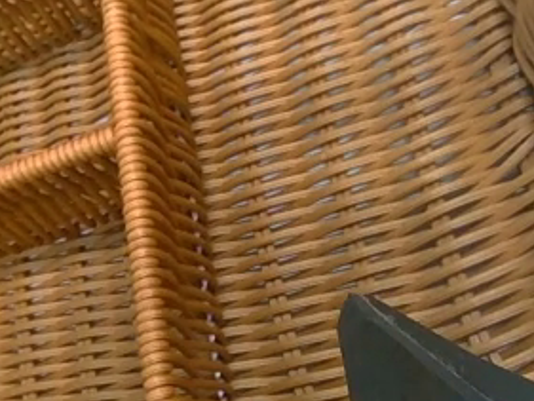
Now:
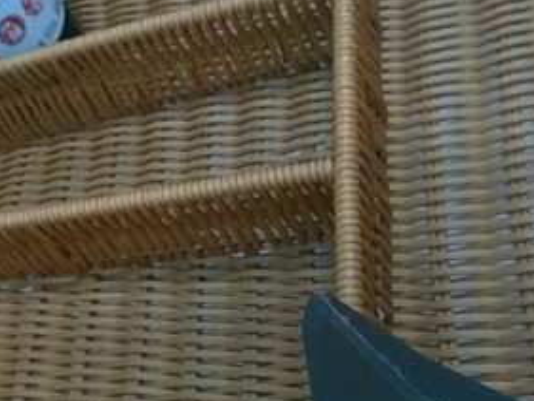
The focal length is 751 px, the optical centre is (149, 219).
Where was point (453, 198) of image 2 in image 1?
[263, 141]
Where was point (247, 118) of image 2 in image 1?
[51, 90]
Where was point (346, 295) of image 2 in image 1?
[142, 277]
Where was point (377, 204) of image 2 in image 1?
[175, 165]
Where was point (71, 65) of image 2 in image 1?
out of view
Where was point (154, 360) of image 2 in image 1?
out of view
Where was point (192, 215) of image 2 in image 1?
out of view
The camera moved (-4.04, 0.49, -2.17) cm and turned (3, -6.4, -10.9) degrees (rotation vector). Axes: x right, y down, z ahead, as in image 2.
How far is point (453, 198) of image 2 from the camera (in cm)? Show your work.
Same point in image 1: (263, 141)
Lens distortion: small
With the camera's turn undone = (263, 141) rotated by (-3, 6.4, 10.9) degrees = (359, 210)
Shift in x = 359 - 453 = -94 px
Pixels from centre = 359 - 149 = 210 px
Depth = (focal length * move right - pixels from centre * move ahead) / shift = (751 * (-4.04) - 210 * (-2.17)) / (-94) = (-3034.04 - (-455.7)) / (-94) = -2578.34 / (-94) = 27.4 cm
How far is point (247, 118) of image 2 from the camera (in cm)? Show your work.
Same point in image 1: (51, 90)
Lens distortion: small
With the camera's turn undone = (51, 90) rotated by (-3, 6.4, 10.9) degrees = (157, 123)
Shift in x = 157 - 247 = -90 px
Pixels from centre = 157 - 149 = 8 px
Depth = (focal length * move right - pixels from centre * move ahead) / shift = (751 * (-4.04) - 8 * (-2.17)) / (-90) = (-3034.04 - (-17.36)) / (-90) = -3016.68 / (-90) = 33.5 cm
